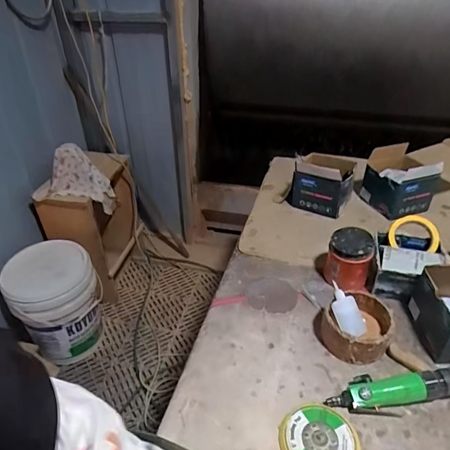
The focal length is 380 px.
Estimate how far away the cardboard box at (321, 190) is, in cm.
104.9
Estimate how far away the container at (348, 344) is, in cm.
69.8
